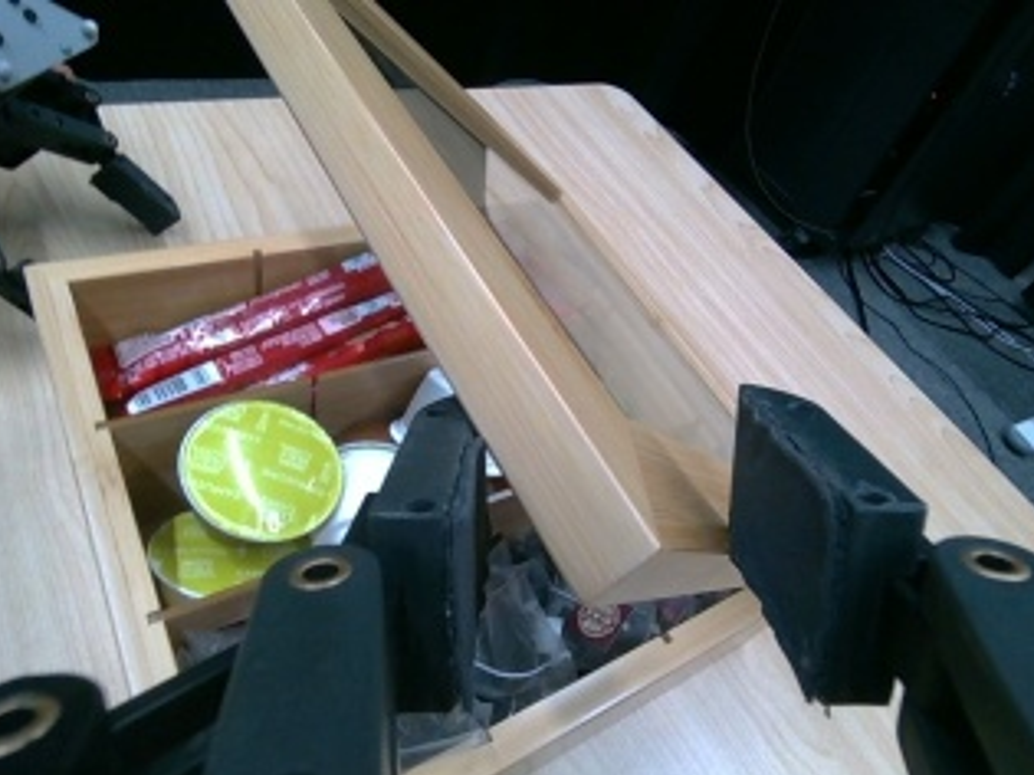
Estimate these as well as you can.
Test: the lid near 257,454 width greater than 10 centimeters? No.
